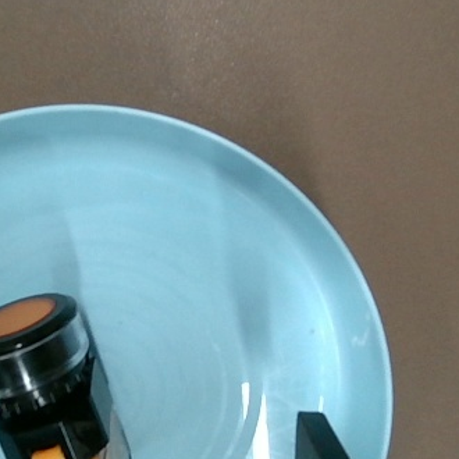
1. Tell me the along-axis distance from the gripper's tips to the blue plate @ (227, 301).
The blue plate @ (227, 301): 1.4 centimetres.
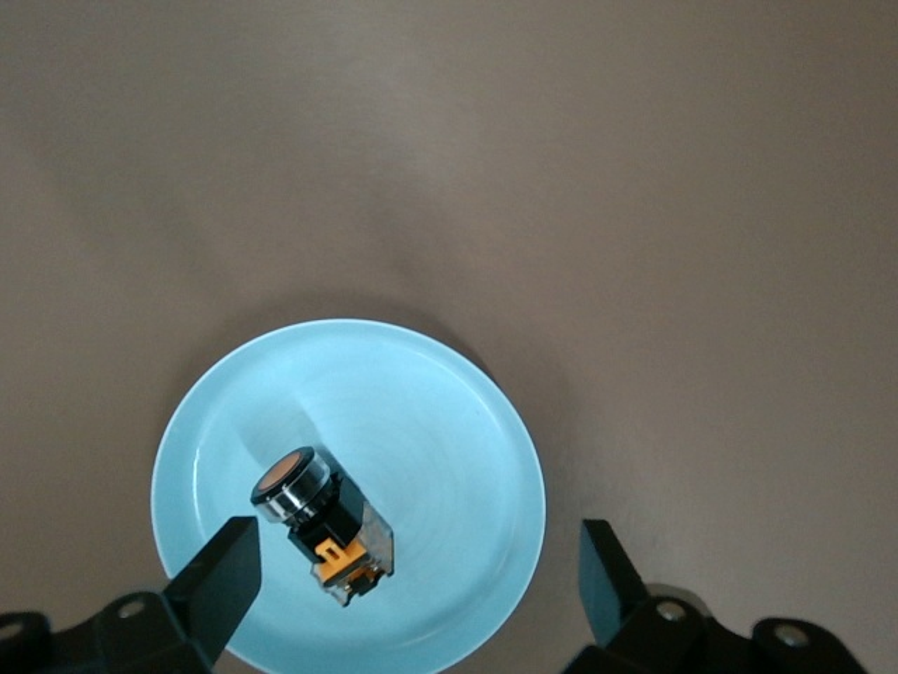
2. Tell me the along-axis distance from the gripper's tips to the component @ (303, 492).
The component @ (303, 492): 7.1 centimetres.
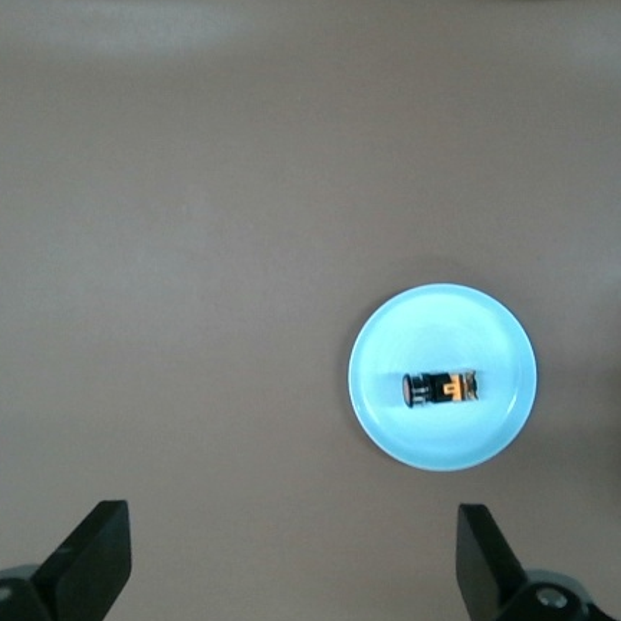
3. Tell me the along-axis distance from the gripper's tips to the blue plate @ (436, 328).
The blue plate @ (436, 328): 40.7 centimetres.
